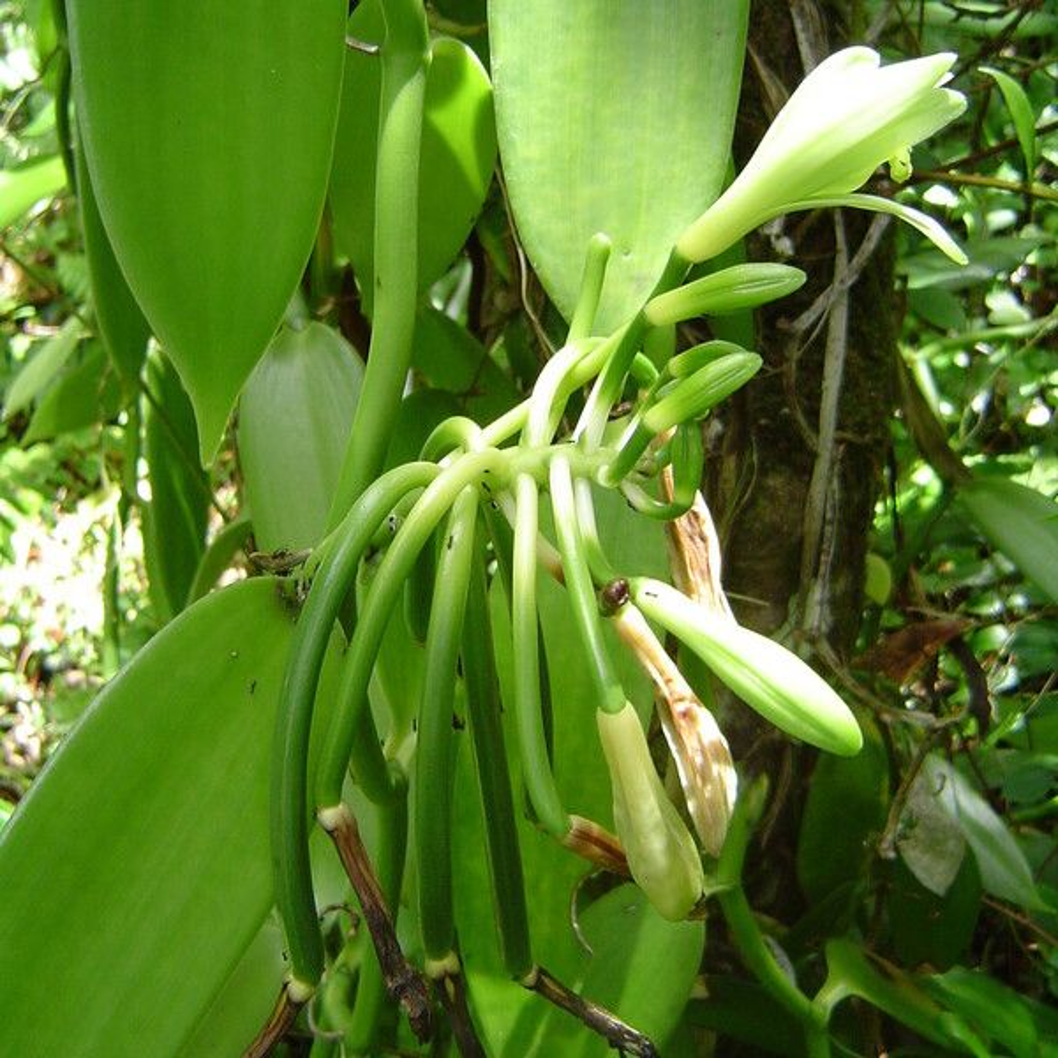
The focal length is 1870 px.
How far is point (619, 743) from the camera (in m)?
0.305
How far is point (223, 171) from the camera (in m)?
0.350
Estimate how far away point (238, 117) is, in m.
0.350
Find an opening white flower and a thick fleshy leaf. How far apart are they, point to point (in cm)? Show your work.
Opening white flower: at (834, 147), depth ≈ 32.1 cm
Thick fleshy leaf: at (171, 491), depth ≈ 62.6 cm
Gap in the image plane ≈ 18.0 cm
Depth gap = 62.6 − 32.1 = 30.5 cm
Total distance = √(gap in the image plane² + depth gap²) = √(18.0² + 30.5²) = 35.4 cm
